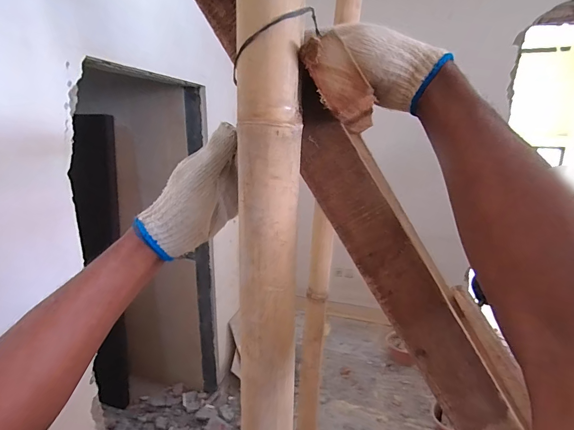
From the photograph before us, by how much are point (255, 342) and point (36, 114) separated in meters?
0.952

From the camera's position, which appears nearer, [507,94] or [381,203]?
[381,203]

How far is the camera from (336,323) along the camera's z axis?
104.80 inches

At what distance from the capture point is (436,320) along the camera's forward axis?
0.962 ft

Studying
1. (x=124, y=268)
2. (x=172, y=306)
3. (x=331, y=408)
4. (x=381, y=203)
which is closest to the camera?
(x=381, y=203)

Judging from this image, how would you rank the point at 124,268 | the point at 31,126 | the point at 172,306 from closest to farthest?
the point at 124,268 < the point at 31,126 < the point at 172,306

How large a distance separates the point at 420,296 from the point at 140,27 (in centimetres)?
125.1

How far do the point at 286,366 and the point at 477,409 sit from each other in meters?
0.187

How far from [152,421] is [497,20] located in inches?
120.14

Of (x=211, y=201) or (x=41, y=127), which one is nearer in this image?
(x=211, y=201)

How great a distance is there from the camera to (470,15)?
1.906 metres

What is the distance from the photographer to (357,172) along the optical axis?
0.287m

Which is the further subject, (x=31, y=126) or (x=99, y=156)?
(x=99, y=156)

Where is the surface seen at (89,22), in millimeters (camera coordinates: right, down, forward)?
(-595, -581, 966)

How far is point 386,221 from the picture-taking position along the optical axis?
285 millimetres

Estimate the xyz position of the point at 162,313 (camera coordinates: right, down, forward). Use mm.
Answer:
(-853, 672, 2188)

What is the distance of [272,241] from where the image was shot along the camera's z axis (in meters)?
0.271

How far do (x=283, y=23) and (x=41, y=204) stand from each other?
963mm

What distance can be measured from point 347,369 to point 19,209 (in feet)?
6.824

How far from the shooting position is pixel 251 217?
0.267 m

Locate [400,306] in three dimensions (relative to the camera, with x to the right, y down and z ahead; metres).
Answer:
(0.107, 0.086, 0.301)

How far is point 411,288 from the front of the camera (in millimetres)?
293

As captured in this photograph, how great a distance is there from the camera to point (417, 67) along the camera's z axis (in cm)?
31.2
